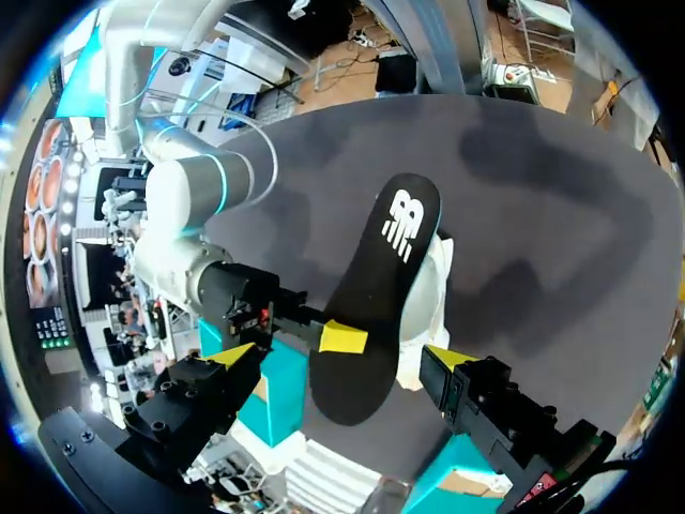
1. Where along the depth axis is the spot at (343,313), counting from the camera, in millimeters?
201
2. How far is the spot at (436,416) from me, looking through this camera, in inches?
14.6
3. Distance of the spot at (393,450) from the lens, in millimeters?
422
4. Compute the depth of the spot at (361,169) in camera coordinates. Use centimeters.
44.6
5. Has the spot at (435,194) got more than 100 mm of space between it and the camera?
Yes
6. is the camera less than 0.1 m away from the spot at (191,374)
Yes
